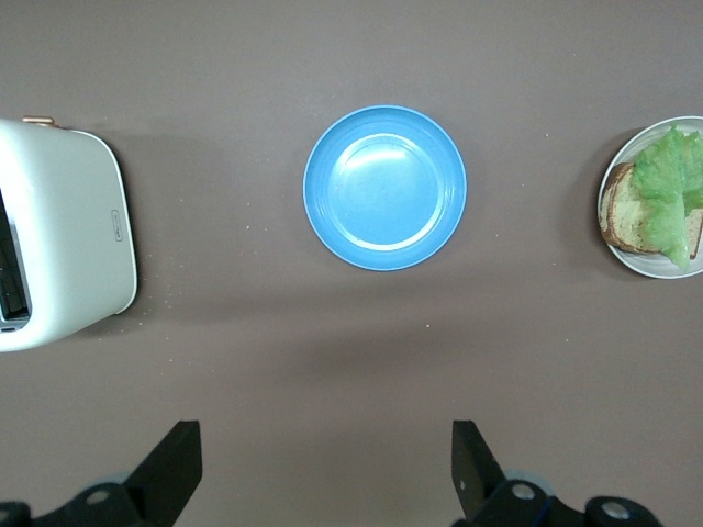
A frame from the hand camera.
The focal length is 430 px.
Tell me the distance between the camera and pixel column 400, row 259. A rough figure will do. Spell it out.
Answer:
twenty-one inches
Tell me the distance between the camera and pixel column 665, row 453. A rough figure will do. Spell it out.
Answer:
twenty-four inches
Tell me the distance between the camera and pixel column 627, row 105. A rough figure will do. Spell it out.
Answer:
twenty-one inches
